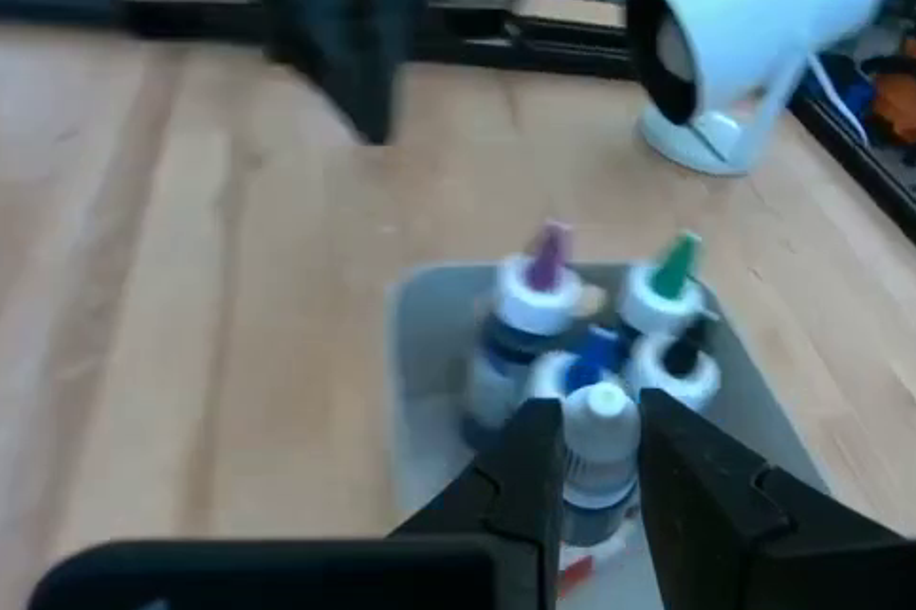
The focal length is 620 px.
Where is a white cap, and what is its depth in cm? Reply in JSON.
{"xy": [600, 408], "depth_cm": 9.9}
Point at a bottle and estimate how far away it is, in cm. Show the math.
Position in the image: (672, 364)
Endpoints: (627, 370), (714, 361)
Size in pixels = sqrt((714 - 627)^2 + (370 - 361)^2) = 87 px
True size: about 2.9 cm
Distance from the camera = focal length * true size / size in pixels = 620 * 2.9 / 87 = 20.7 cm
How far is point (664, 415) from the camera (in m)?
0.093
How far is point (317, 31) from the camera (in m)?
0.249
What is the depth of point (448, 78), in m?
0.508
